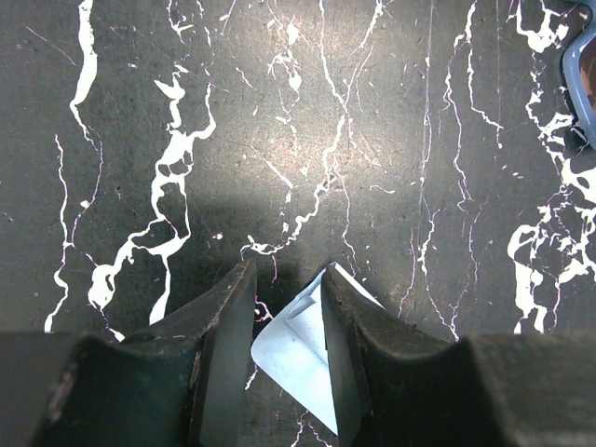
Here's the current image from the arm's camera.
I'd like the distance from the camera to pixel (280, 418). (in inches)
Approximately 7.3 inches

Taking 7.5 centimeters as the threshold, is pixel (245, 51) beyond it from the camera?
Yes

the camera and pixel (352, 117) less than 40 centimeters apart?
Yes

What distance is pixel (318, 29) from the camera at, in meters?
Approximately 0.173 meters

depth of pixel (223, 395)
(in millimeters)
Approximately 85 millimeters

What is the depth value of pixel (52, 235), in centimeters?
Approximately 16.2 centimeters

